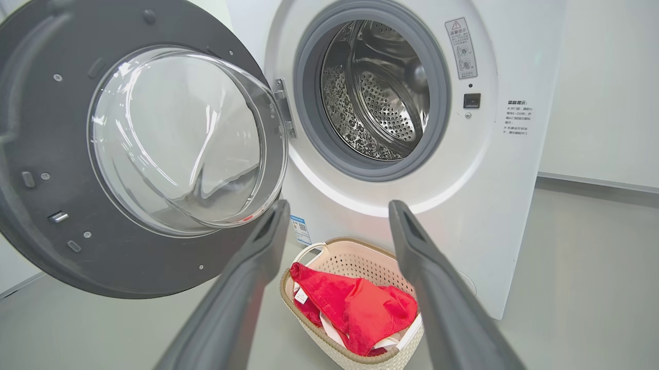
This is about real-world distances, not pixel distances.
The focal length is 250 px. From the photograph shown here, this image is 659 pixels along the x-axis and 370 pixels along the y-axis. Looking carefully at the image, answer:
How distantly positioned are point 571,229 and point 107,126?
1.13 meters

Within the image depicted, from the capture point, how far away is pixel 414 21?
36.9cm

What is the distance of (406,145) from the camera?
1.678 feet

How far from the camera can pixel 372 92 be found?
537mm

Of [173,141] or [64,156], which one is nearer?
[64,156]

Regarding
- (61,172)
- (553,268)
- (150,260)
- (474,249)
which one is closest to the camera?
(61,172)

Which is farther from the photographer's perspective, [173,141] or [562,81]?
[562,81]

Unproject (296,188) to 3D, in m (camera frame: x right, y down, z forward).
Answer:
(-0.090, -0.046, 0.707)

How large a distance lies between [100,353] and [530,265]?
4.011ft

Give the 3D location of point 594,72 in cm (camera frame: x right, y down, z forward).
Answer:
(78.6, -39.1, 68.5)

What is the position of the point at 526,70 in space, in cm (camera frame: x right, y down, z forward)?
(25.5, -17.3, 31.0)

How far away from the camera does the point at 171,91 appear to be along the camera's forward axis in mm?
355

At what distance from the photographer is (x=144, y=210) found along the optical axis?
1.118 feet

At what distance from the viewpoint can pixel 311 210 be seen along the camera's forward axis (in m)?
0.72

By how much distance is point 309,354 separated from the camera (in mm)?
573

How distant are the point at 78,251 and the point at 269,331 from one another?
0.48 m

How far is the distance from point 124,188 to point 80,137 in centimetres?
7.3

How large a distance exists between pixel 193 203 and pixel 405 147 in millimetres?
407

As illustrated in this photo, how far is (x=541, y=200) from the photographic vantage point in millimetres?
891

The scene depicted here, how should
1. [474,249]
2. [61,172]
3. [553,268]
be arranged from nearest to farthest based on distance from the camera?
[61,172], [474,249], [553,268]

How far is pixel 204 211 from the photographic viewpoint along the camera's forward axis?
15.76 inches

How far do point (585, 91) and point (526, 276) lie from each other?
23.90 inches

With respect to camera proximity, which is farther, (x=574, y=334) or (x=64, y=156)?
(x=574, y=334)
